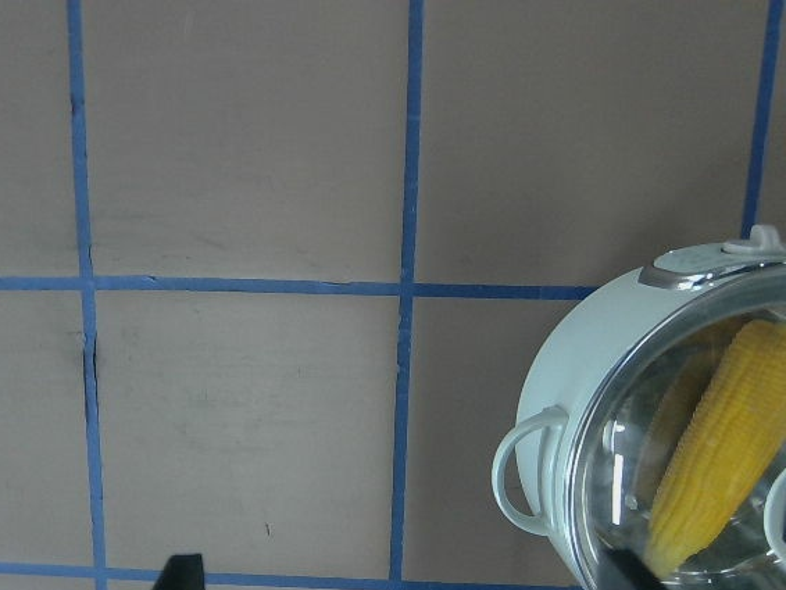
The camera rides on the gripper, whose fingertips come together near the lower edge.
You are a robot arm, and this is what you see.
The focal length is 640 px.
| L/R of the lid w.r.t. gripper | right |
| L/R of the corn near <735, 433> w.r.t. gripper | right |
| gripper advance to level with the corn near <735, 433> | 223 mm |
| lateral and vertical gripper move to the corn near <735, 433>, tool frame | right 222 mm, down 26 mm |
